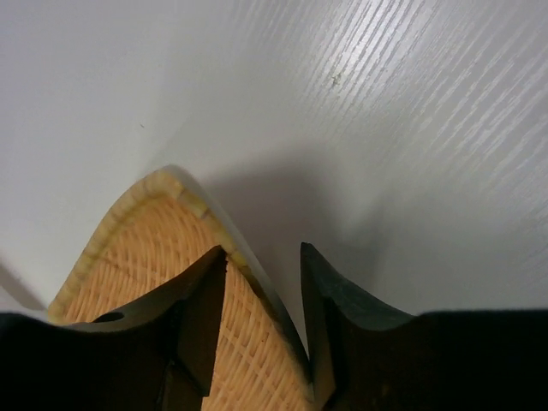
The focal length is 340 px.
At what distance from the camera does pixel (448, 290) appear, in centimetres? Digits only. 13.9
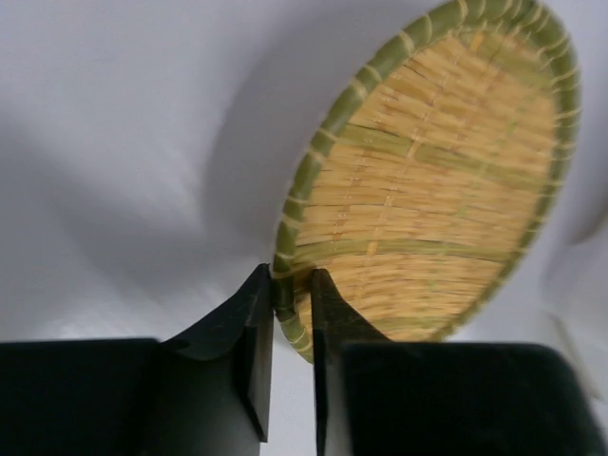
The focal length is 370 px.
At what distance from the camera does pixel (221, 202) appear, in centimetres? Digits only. 14.5
